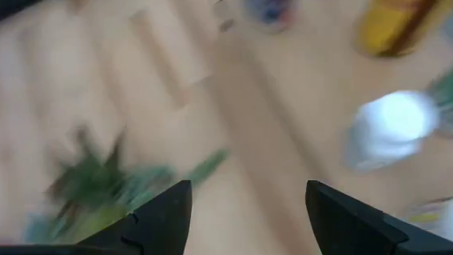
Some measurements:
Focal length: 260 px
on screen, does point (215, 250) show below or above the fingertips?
Below.
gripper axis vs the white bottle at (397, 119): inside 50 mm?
No.
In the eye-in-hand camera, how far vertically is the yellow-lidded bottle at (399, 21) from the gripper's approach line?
80 mm up.
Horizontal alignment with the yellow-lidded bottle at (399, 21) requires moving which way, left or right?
Right.
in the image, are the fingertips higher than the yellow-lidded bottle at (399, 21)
No.
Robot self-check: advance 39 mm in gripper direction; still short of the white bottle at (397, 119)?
Yes.
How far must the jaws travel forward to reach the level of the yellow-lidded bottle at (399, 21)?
Around 167 mm.
